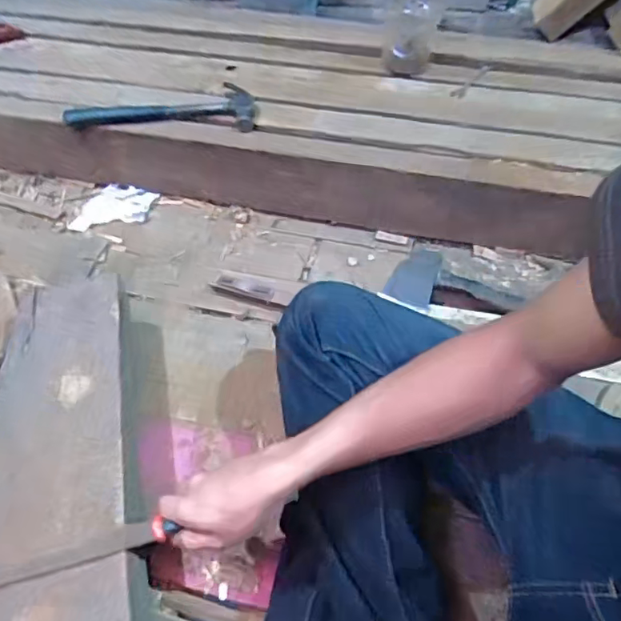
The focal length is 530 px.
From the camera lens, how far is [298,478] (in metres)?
0.456

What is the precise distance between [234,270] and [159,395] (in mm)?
254

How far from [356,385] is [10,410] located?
0.397m

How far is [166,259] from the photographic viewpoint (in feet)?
2.985

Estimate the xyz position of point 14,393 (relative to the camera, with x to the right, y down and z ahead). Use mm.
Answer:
(-345, 96, 614)

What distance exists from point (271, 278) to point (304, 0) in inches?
40.69

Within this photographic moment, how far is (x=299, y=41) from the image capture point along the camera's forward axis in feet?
3.964

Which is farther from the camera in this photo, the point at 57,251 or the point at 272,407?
the point at 57,251

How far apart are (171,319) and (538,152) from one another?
658 mm

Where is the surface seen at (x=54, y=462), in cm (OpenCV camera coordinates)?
(-27.5, 16.3, 56.8)

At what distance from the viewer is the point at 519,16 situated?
1.608m

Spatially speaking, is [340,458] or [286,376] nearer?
[340,458]

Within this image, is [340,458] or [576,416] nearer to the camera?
[340,458]

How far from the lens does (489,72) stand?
1076mm

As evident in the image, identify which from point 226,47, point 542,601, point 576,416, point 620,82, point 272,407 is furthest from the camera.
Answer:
point 226,47

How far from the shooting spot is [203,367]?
29.90 inches

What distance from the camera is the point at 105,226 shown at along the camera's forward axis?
37.57 inches

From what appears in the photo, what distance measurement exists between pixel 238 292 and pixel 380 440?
0.431 meters

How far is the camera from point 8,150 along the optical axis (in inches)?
43.59

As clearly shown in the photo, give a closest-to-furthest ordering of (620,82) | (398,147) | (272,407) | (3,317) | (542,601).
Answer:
(542,601), (272,407), (3,317), (398,147), (620,82)

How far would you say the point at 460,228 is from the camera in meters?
0.887

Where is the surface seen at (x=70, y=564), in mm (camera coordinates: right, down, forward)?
(-226, 240, 498)

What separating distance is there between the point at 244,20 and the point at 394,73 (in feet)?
1.608
